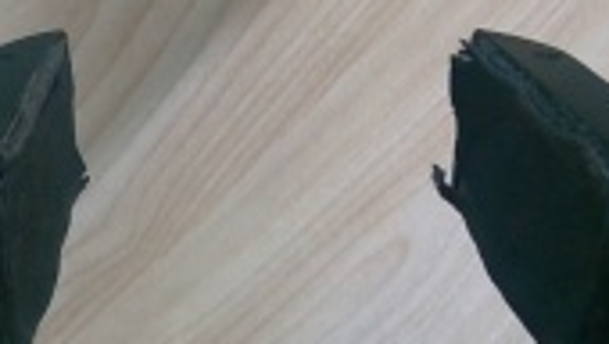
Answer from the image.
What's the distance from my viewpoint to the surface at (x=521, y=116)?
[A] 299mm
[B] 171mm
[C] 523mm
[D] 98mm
D
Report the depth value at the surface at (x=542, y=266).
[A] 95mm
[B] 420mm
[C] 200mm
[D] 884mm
A
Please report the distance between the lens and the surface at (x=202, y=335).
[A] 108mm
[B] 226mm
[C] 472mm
B
